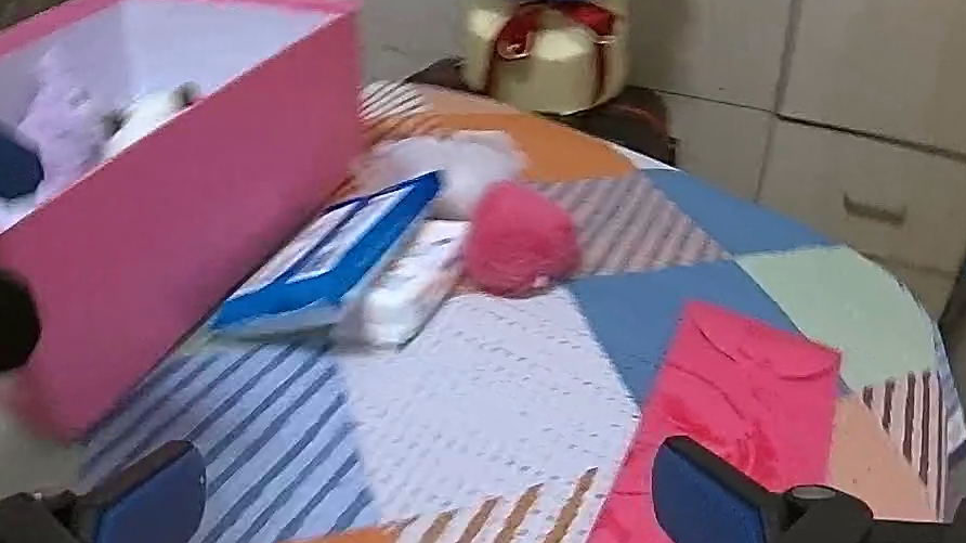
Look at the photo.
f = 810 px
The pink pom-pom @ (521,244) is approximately 59 millimeters in width.
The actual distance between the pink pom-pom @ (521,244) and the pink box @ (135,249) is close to 186 millimeters.
